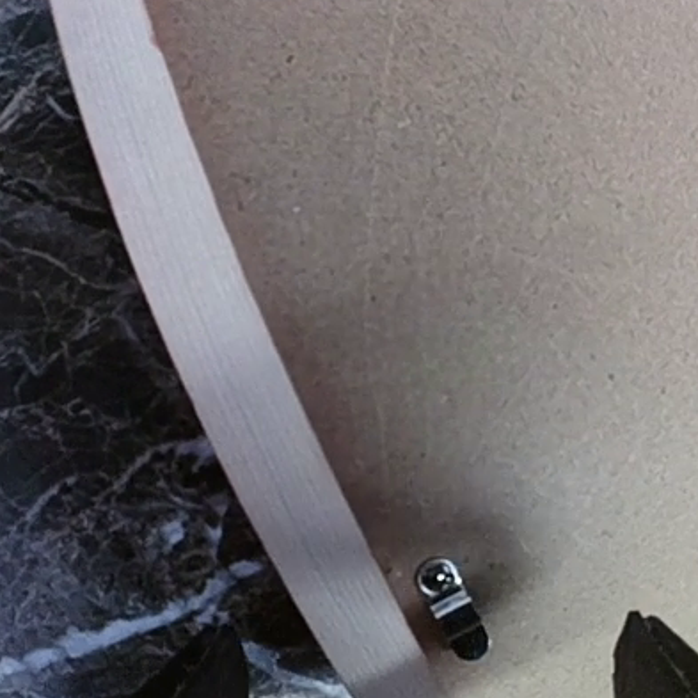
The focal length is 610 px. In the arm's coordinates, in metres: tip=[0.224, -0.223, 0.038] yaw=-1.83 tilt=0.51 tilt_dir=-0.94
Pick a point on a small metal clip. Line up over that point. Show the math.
Small metal clip: pixel (439, 581)
Going straight down, the gripper lands at: (422, 644)
Offset right in the image ≈ 0.009 m
Offset up in the image ≈ 0.004 m
Image right, in the arm's axes = (cos(yaw), sin(yaw)) = (cos(-1.83), sin(-1.83)) = (-0.256, -0.967)
Image up, in the arm's axes = (-sin(yaw), cos(yaw)) = (0.967, -0.256)
Move = offset right * image right + offset up * image up = 0.009 * (-0.256, -0.967) + 0.004 * (0.967, -0.256) = (0.002, -0.010) m
New position = tip + move = (0.224, -0.223) + (0.002, -0.010) = (0.226, -0.233) m
Distance to move = sqrt(0.002^2 + (-0.010)^2) = 0.010 m
Lined up to begin with (within 0.02 m)? 0.010 < 0.02, so yes
